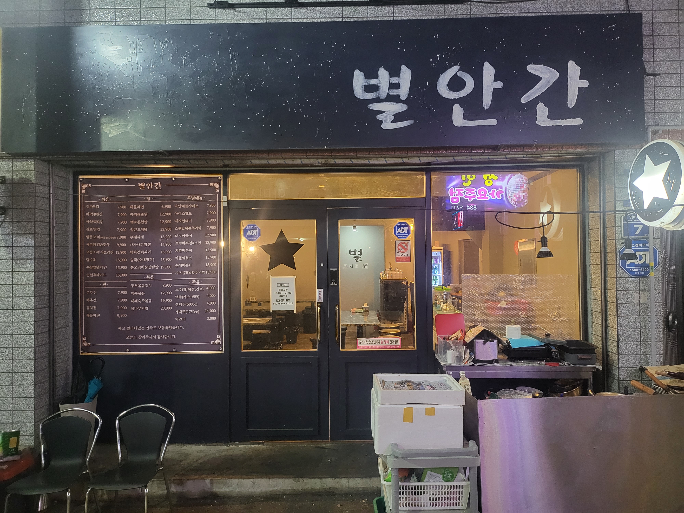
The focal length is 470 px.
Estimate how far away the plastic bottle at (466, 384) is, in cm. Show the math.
Edge pixels: (459, 372), (471, 394)
Physical size ~ 14.9 cm
Apparent size = sqrt((471 - 459)**2 + (394 - 372)**2) = 25 px
Distance = focal length * physical size / apparent size = 470 * 14.9 / 25 = 280.1 cm
